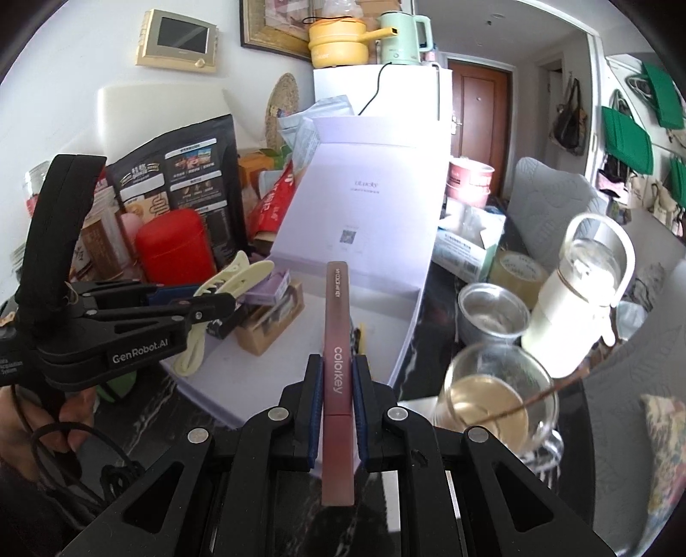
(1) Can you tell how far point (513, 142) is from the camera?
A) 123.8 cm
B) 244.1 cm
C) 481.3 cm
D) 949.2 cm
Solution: B) 244.1 cm
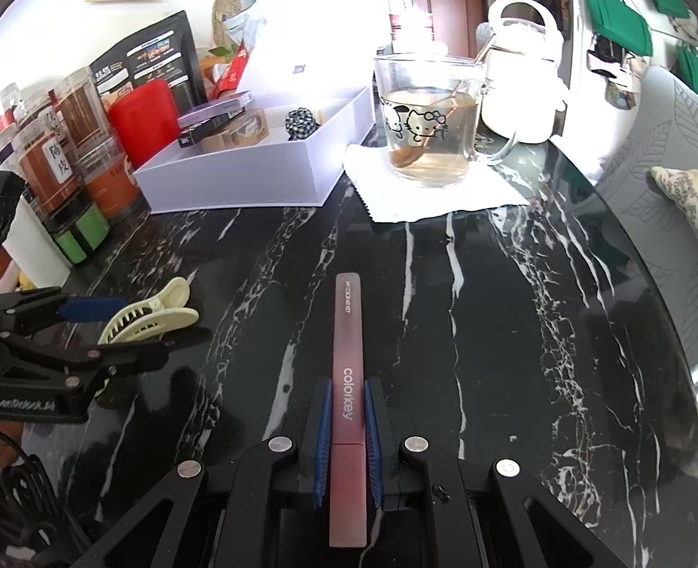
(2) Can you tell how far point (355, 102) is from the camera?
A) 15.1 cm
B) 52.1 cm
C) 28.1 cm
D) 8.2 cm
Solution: C) 28.1 cm
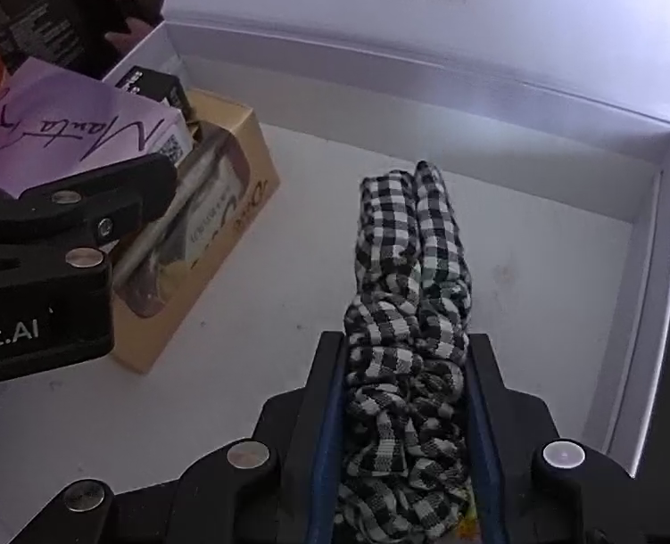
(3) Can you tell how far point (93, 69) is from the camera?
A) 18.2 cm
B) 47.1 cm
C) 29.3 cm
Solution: C) 29.3 cm
